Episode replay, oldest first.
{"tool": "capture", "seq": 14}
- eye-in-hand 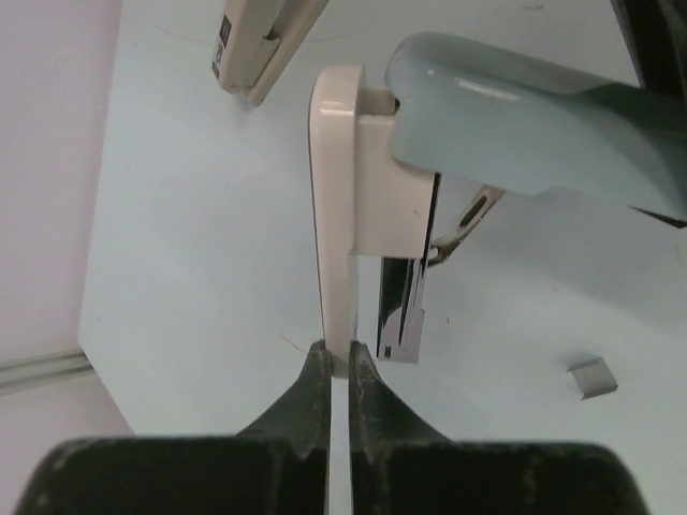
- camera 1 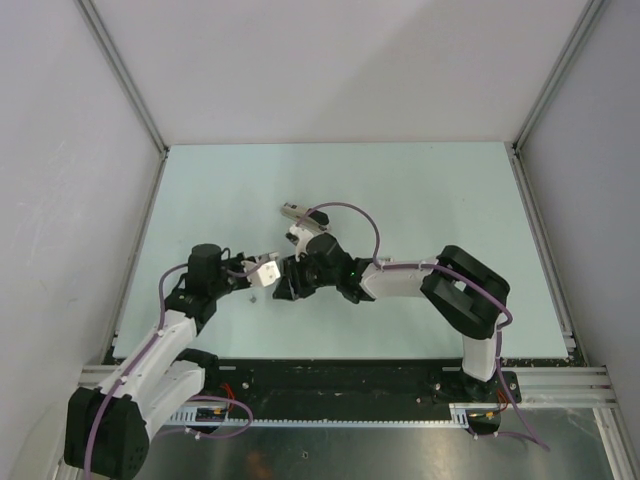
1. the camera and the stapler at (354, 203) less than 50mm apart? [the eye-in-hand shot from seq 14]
No
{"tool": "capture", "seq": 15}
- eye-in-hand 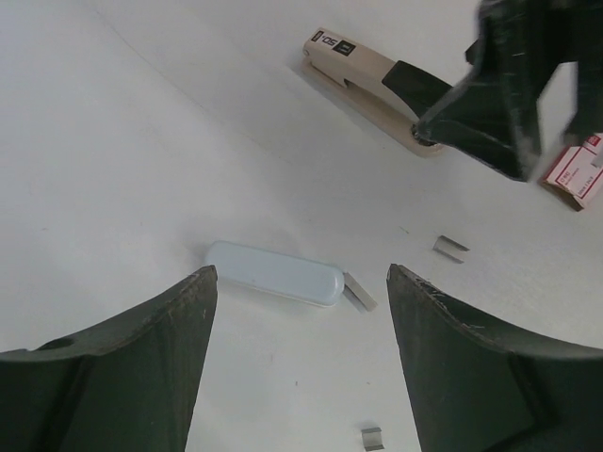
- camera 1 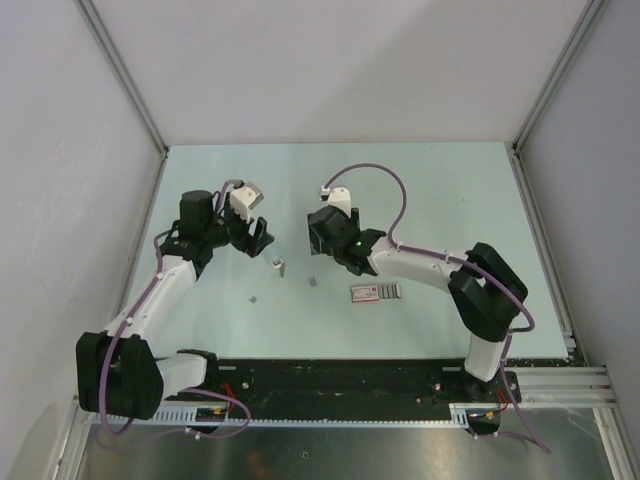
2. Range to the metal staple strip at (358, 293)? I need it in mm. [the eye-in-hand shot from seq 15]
298mm
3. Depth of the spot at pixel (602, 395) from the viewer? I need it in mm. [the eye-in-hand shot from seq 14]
174mm
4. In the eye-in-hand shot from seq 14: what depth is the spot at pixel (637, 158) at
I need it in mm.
80mm
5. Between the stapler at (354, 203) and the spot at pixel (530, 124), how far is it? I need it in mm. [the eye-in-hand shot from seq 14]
39mm
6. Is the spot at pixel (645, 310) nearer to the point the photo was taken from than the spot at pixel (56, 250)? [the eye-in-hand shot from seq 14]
Yes
